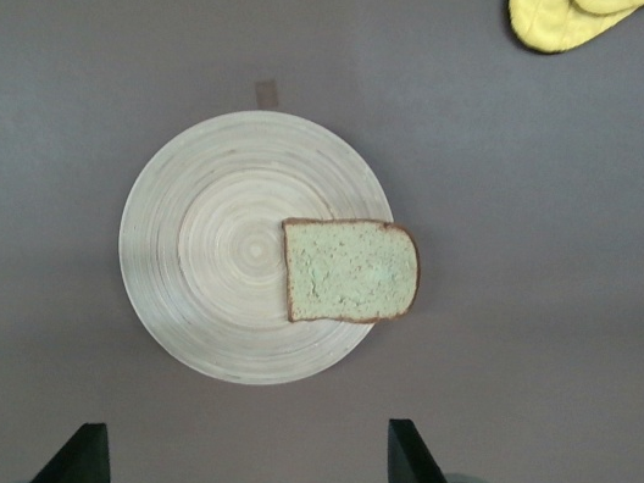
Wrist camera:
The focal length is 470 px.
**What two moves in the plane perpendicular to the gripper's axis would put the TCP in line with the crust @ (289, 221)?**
You'd move 2.0 cm to the right and 6.4 cm up.

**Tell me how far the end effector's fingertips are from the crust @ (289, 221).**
I'd put it at 37.1 cm.

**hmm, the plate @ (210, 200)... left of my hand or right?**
Left, judging by the image.

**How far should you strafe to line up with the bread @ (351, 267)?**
About 8.4 cm to the right, I think.

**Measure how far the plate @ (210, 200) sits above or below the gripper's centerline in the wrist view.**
Shift 8.7 cm up to line up.

